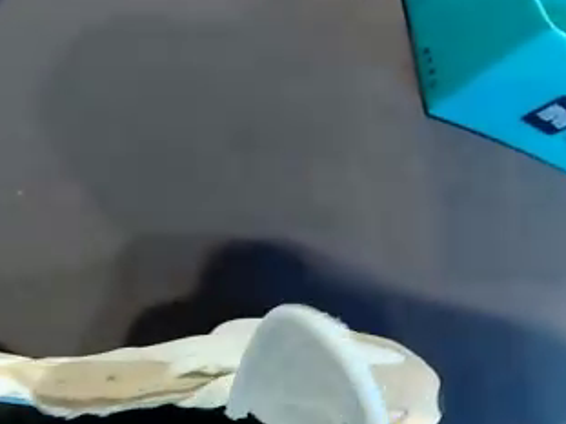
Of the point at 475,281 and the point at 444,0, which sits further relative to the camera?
the point at 444,0

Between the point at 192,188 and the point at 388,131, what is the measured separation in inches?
6.17

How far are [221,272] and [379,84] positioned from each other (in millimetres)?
203

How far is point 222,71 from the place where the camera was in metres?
0.261

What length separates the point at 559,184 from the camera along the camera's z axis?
0.367m

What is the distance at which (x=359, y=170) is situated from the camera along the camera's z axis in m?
0.269

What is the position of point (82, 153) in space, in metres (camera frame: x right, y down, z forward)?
(-0.123, -0.042, 0.212)

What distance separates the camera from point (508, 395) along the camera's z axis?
0.812 feet

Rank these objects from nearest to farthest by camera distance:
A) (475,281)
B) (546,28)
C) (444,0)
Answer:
1. (546,28)
2. (475,281)
3. (444,0)

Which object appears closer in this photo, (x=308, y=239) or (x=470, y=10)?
(x=308, y=239)

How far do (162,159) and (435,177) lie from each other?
205 mm

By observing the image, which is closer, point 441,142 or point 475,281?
point 475,281

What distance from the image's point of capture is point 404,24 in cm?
35.4

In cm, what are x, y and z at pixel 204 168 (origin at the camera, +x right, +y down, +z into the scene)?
(-4.8, -2.8, 23.3)

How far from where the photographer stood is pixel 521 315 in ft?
0.914

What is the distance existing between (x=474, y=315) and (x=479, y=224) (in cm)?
8.0

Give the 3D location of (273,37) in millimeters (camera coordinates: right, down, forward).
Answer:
(-14, -141, 287)

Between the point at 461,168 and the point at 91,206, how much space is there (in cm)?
28.3

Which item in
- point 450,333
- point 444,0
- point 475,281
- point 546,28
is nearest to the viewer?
point 546,28

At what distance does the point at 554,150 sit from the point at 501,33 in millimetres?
180

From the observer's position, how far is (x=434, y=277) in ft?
0.851

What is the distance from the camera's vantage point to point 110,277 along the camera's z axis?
194 mm

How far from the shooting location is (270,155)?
0.249 metres
